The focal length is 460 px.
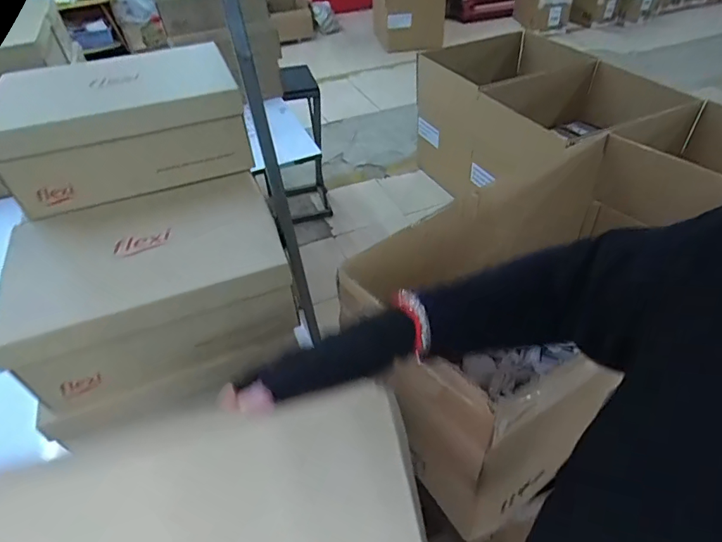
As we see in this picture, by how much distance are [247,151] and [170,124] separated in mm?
116

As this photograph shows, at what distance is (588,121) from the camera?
2.271 metres

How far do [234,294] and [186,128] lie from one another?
28.1 centimetres

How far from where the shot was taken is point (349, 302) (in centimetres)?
66.6

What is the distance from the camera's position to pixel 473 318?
0.400 m

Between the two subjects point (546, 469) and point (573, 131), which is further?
point (573, 131)

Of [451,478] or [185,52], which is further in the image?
[185,52]

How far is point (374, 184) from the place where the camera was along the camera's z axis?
104.94 inches

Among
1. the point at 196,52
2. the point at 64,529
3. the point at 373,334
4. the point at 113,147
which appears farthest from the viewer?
the point at 196,52

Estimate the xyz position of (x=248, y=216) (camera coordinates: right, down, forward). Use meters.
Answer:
(-0.172, -0.084, 0.712)

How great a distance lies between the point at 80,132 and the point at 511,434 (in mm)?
711

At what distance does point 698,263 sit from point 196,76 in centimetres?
90.0

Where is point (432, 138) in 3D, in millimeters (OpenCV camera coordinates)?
(419, -773, 2689)

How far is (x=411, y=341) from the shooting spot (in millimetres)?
369

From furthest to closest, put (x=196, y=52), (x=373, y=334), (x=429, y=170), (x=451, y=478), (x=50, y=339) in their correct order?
(x=429, y=170)
(x=196, y=52)
(x=451, y=478)
(x=50, y=339)
(x=373, y=334)

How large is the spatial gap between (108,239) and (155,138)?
16.6 centimetres

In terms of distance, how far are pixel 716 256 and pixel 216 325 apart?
0.549m

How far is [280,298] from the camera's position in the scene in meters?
0.638

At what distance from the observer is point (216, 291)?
1.970ft

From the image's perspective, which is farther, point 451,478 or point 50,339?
point 451,478

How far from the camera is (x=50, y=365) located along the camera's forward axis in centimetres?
56.8

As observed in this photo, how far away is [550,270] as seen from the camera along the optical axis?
37.2 centimetres

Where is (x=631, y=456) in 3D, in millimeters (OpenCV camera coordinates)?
(211, 144, 346)
